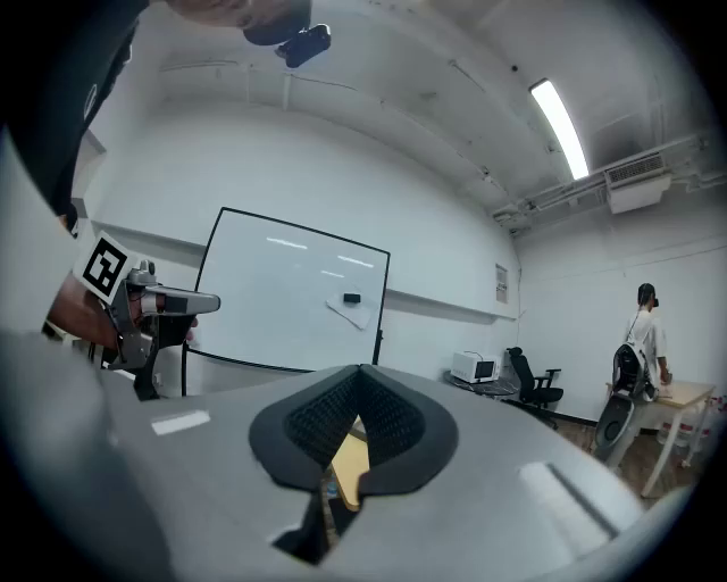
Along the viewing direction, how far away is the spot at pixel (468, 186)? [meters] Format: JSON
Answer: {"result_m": 2.126}
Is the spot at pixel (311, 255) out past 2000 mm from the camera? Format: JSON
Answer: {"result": false}
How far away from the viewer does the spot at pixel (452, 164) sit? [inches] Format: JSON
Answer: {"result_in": 75.8}
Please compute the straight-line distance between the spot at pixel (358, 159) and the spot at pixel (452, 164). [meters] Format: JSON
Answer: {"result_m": 1.381}
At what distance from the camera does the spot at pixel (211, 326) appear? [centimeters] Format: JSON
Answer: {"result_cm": 78.4}
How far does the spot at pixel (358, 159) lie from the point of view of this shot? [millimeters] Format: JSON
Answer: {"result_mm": 1559}
